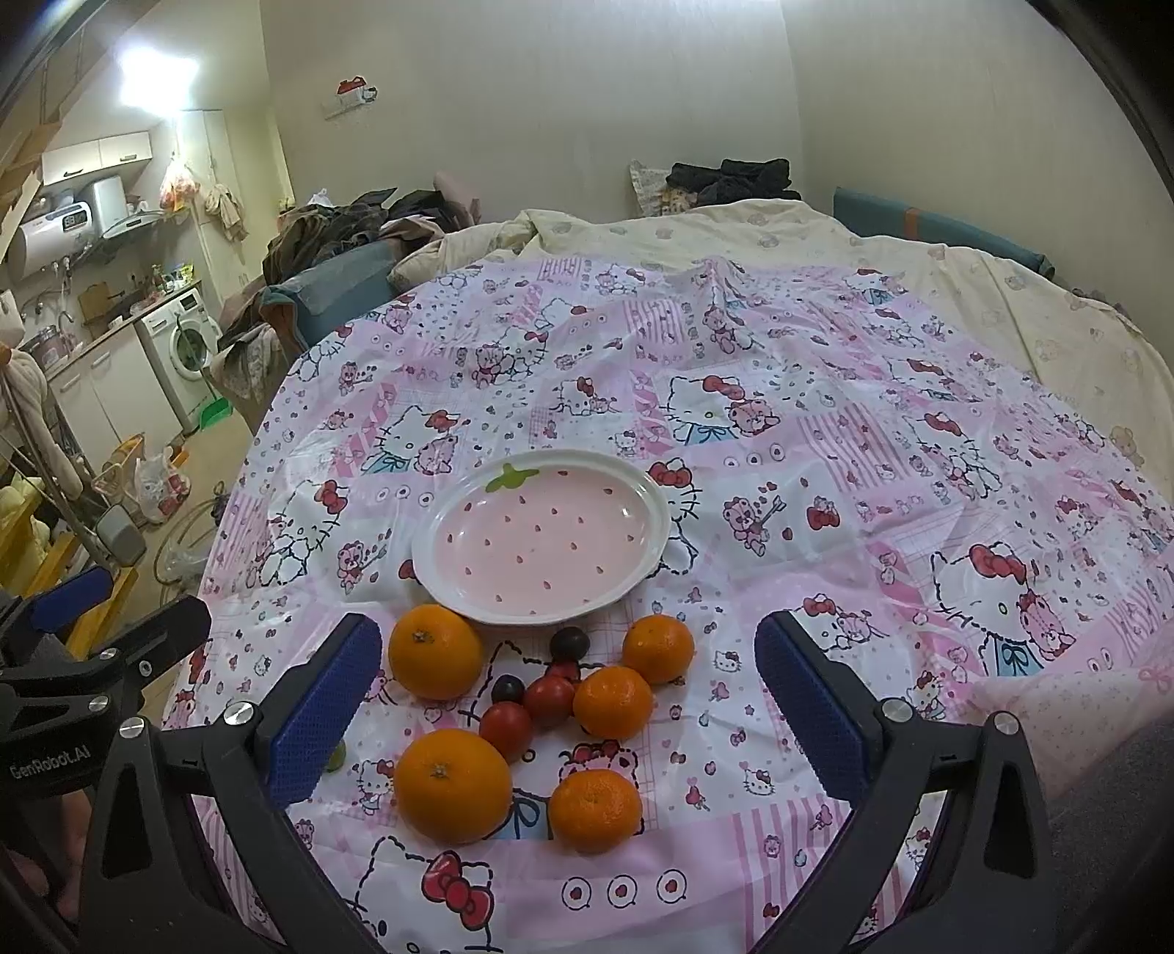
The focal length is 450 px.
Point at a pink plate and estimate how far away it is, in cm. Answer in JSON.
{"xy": [540, 538], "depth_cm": 37.0}
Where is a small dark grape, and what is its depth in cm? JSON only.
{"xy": [507, 690], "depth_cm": 25.1}
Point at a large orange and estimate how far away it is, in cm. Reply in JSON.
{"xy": [454, 789], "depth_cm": 17.4}
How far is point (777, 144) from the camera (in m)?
1.262
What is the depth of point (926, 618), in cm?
22.1
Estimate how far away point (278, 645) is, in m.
0.281
